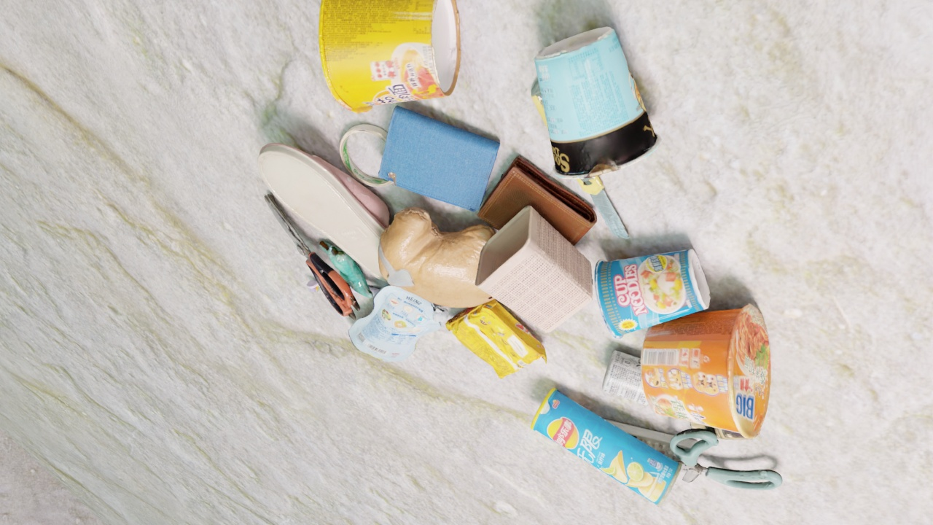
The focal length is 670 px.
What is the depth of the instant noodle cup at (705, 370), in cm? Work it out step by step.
Edges: (748, 303), (748, 438)
True size ~ 16.0 cm
Size in pixels = 438 - 303 = 135 px
Depth = focal length * true size / size in pixels = 670 * 16.0 / 135 = 79.4 cm
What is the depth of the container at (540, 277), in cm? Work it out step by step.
Edges: (493, 235), (576, 313)
True size ~ 13.3 cm
Size in pixels = sqrt((576 - 493)**2 + (313 - 235)**2) = 114 px
Depth = focal length * true size / size in pixels = 670 * 13.3 / 114 = 78.2 cm
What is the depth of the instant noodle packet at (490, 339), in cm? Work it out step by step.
Edges: (446, 323), (545, 360)
True size ~ 15.3 cm
Size in pixels = sqrt((545 - 446)**2 + (360 - 323)**2) = 106 px
Depth = focal length * true size / size in pixels = 670 * 15.3 / 106 = 96.7 cm
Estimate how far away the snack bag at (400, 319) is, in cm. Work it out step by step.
Edges: (418, 296), (371, 356)
True size ~ 11.7 cm
Size in pixels = sqrt((418 - 371)**2 + (356 - 296)**2) = 76 px
Depth = focal length * true size / size in pixels = 670 * 11.7 / 76 = 103.1 cm
